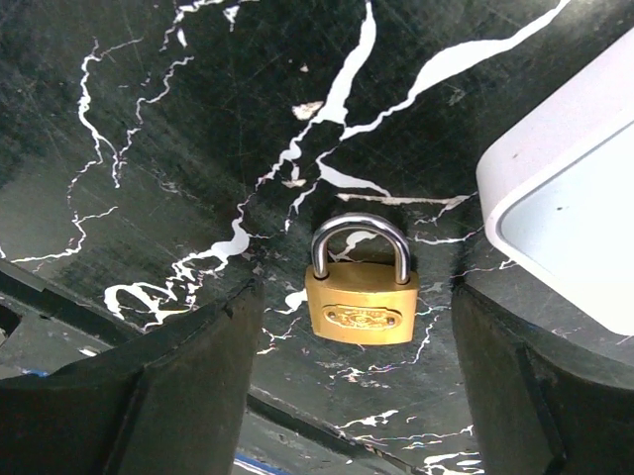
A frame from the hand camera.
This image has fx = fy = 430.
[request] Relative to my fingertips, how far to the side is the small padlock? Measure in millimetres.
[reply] 3 mm right
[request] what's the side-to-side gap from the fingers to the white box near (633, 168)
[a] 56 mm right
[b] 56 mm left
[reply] a
